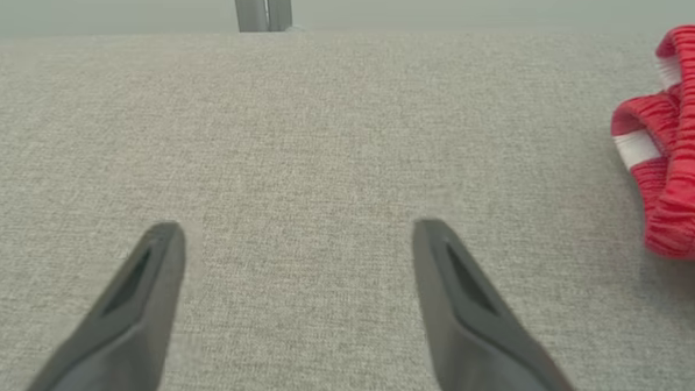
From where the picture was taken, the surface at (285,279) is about 218 mm away.
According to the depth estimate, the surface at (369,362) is 194 mm from the camera.
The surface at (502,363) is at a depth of 81 mm.
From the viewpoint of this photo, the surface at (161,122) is 304 mm away.
